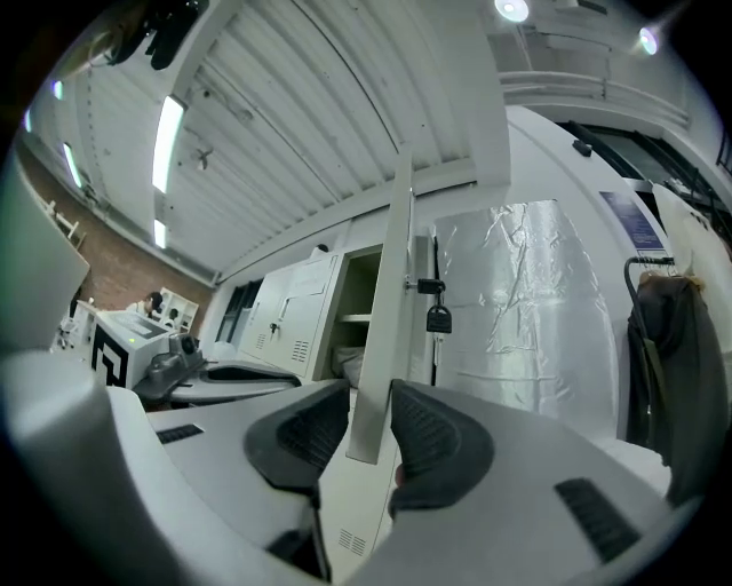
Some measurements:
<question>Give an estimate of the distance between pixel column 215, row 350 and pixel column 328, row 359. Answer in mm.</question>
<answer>1884 mm</answer>
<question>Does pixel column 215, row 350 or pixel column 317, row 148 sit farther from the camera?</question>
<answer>Pixel column 215, row 350</answer>
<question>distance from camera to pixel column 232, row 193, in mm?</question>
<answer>1611 mm</answer>
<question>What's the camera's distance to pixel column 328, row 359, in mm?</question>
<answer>502 mm</answer>
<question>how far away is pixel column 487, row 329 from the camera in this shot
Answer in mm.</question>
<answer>343 mm</answer>
